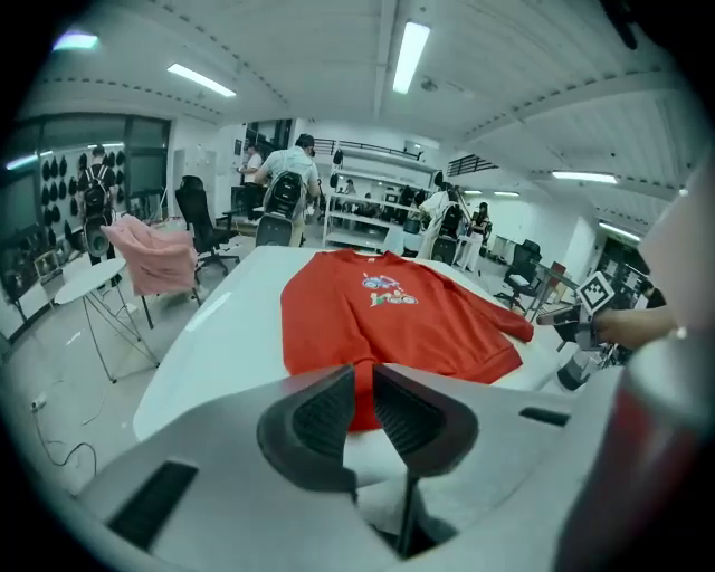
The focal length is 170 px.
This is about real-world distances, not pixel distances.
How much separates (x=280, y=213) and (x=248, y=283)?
1278 mm

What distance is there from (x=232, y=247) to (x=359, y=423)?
126.64 inches

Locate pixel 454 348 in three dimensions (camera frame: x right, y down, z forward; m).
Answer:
(0.157, 0.111, 0.253)

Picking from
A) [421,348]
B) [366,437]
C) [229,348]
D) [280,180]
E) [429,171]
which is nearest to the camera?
[366,437]

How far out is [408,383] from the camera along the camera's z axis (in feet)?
0.254

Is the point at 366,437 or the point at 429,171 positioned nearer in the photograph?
the point at 366,437

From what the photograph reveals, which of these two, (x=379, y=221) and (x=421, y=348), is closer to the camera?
(x=421, y=348)

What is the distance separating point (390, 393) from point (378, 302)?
0.892ft

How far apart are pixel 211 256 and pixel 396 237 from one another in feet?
8.339

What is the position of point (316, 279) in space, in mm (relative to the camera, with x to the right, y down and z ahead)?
(-95, -6, 357)

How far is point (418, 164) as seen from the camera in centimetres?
259.6

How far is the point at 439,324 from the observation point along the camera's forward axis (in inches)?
12.12

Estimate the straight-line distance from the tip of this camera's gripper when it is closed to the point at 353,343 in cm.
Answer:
13.0

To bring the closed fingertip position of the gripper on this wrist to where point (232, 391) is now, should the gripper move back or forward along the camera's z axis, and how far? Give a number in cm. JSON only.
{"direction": "forward", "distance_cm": 3.6}

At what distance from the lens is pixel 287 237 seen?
1425mm

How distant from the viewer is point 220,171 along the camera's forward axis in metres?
2.915

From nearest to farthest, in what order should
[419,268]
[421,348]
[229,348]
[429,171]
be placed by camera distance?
[229,348] < [421,348] < [419,268] < [429,171]

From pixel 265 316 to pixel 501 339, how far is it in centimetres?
45.9

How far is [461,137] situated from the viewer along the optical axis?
2.584m

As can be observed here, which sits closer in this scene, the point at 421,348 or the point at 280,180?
the point at 421,348

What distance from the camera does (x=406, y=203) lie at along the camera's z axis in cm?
296.9

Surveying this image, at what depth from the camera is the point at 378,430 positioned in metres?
0.147

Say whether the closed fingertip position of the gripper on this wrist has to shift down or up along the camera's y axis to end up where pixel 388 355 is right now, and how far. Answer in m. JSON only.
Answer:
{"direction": "down", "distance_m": 0.047}

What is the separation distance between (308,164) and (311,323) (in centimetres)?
159.0

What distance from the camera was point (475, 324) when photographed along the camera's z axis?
1.043ft

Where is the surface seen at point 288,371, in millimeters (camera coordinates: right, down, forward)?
(-90, 112, 188)

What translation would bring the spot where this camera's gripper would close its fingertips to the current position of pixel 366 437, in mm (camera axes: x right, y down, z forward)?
(-2, 109, 29)
